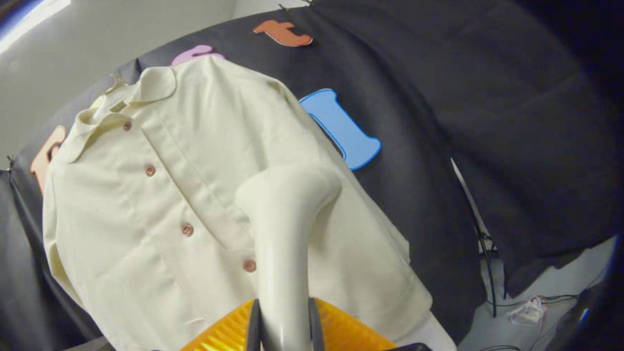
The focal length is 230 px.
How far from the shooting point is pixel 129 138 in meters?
0.244

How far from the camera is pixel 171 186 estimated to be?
0.752 ft

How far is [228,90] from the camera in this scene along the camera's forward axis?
0.302 meters

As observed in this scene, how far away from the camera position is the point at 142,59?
2.243ft

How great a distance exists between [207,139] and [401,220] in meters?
0.540

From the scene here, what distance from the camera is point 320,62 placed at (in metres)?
0.798

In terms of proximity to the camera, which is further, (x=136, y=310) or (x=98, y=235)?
(x=98, y=235)

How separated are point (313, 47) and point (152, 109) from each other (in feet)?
2.584

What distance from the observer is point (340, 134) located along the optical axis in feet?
2.155

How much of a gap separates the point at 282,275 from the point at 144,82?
37.8 cm

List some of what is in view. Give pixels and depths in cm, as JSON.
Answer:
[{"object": "garment steamer", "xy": [281, 258], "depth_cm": 13.6}, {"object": "flat collar", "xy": [121, 105], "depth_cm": 26.8}, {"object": "shirt", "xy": [146, 223], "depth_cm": 20.7}]

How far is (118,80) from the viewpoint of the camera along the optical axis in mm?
299

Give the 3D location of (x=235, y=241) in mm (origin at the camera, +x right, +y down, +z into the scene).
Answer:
(-77, 76, 218)

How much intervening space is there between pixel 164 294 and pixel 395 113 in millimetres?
751

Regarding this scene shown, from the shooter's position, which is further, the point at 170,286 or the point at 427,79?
the point at 427,79

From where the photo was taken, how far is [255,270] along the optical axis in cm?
21.0

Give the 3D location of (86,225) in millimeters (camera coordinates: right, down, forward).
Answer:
(-288, 61, 187)

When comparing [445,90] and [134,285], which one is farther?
[445,90]
